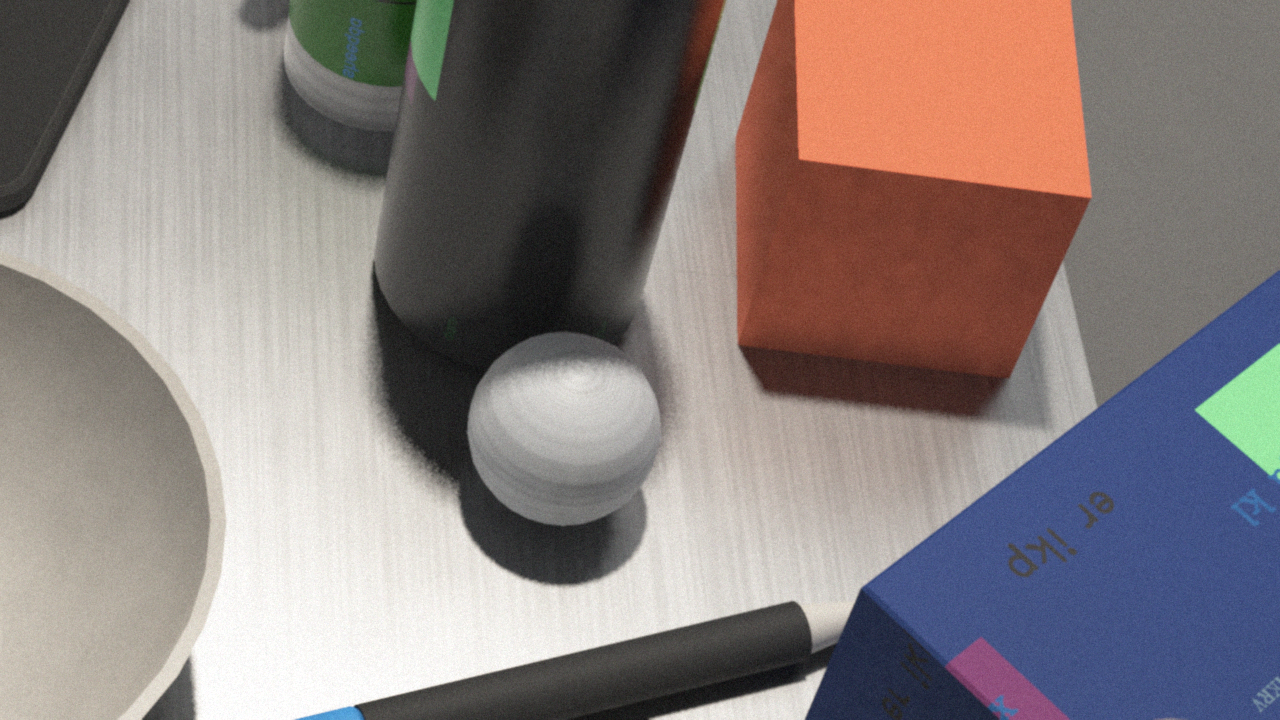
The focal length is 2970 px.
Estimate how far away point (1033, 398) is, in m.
0.669
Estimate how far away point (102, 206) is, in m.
0.654
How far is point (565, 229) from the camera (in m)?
0.602
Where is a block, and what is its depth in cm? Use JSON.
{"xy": [908, 179], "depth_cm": 61.9}
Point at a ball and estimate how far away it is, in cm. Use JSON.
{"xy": [564, 428], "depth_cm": 59.5}
